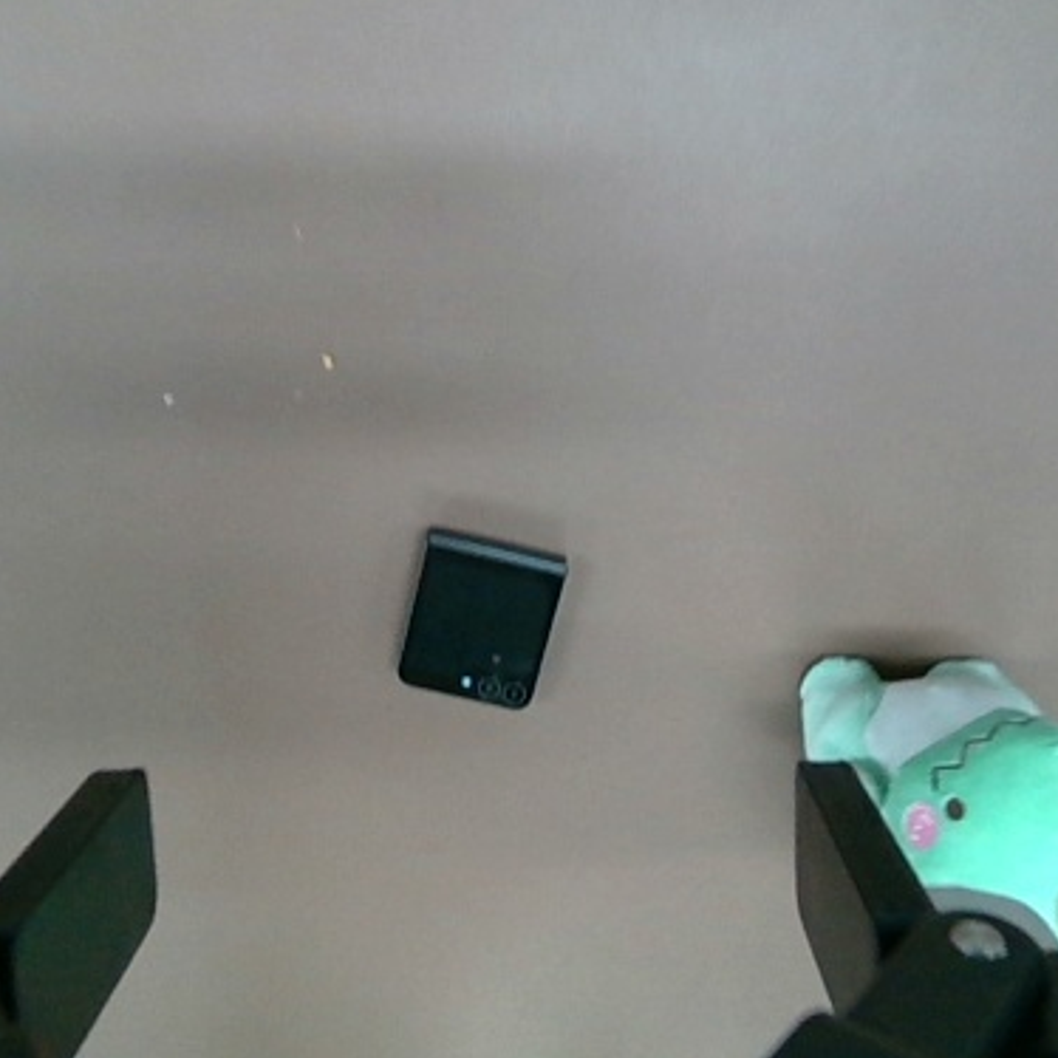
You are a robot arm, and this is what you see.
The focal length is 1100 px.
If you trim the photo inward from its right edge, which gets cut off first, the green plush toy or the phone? the green plush toy
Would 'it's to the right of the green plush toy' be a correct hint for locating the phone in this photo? no
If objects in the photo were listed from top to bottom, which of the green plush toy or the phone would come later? the green plush toy
